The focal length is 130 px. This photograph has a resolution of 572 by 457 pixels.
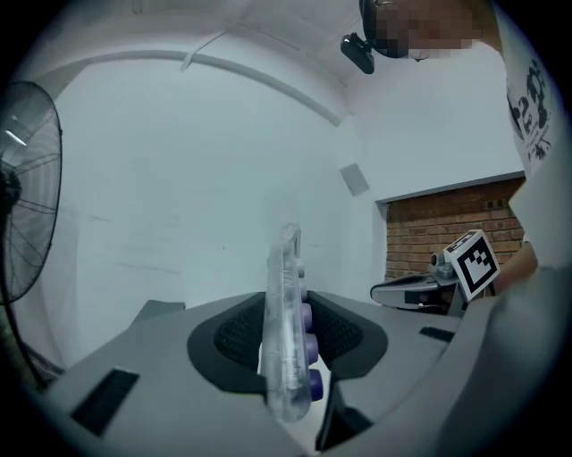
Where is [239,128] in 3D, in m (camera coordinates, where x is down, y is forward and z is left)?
(-0.521, 0.587, 0.247)

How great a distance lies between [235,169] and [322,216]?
1.817 feet

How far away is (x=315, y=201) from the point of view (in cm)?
79.5

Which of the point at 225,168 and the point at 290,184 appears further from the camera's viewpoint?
the point at 290,184

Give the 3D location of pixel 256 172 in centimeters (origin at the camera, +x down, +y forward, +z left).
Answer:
(-27.0, 62.1, 14.9)

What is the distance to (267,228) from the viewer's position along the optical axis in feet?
2.072

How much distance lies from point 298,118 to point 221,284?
3.658 ft

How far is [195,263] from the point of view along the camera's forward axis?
46.6 cm

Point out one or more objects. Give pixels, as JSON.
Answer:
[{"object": "calculator", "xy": [288, 322]}]

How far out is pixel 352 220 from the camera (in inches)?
38.41

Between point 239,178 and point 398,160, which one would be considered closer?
point 239,178

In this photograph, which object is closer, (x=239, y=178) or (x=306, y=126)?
(x=239, y=178)

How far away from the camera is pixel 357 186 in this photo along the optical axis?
933mm

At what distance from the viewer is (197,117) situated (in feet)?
1.581

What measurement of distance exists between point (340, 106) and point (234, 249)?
159.3 cm

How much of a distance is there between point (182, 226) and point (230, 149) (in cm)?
40.8

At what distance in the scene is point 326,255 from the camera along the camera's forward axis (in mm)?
811

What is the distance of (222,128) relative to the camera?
544 mm
